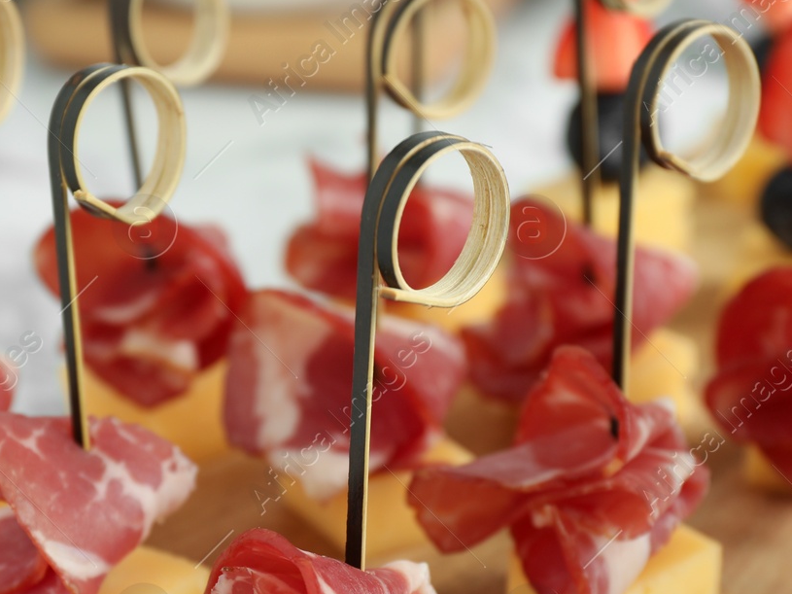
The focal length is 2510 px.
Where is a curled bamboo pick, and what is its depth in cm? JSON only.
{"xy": [397, 289], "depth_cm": 28.5}
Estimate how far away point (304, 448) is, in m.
0.362
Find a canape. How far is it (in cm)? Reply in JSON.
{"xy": [590, 524], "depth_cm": 32.6}
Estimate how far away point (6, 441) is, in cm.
32.4
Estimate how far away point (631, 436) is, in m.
0.322
